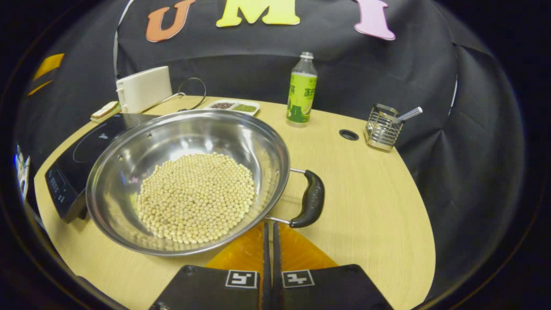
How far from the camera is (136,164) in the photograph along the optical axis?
208mm

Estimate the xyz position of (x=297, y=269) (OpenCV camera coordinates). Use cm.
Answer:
(1.3, 7.5, 7.7)

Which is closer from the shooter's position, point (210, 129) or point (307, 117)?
point (210, 129)

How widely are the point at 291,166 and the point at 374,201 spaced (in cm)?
16.1

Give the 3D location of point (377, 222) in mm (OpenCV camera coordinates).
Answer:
(151, 112, 201)

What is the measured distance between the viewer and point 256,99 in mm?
681

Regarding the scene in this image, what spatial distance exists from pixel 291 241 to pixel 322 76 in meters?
0.65

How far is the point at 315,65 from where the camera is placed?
1.839ft

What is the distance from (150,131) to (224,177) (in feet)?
0.55

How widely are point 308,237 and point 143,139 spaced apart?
1.006 ft

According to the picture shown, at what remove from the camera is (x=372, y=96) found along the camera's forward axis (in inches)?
22.84

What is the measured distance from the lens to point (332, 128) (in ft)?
1.48

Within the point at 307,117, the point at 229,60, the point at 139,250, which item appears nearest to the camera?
the point at 139,250

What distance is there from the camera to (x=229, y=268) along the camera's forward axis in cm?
7.6

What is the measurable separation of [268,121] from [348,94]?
386 mm

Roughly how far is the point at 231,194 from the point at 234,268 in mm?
144

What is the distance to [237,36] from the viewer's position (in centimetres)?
52.9

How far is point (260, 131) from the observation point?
252mm

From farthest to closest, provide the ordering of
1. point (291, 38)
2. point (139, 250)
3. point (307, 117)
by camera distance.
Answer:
point (291, 38) → point (307, 117) → point (139, 250)

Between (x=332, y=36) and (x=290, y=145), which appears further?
(x=332, y=36)

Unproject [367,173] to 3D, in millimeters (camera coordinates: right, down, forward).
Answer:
(182, 40, 299)

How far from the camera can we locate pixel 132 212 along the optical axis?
153 mm

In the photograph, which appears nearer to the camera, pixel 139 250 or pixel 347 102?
pixel 139 250
